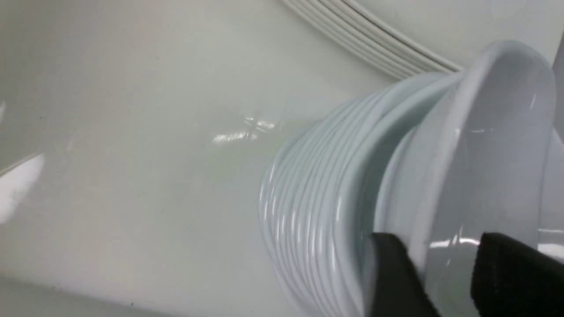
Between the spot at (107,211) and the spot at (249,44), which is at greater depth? the spot at (249,44)
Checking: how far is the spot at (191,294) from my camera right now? 24cm
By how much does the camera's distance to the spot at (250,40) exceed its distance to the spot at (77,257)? 4cm
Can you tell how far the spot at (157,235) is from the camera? 24cm
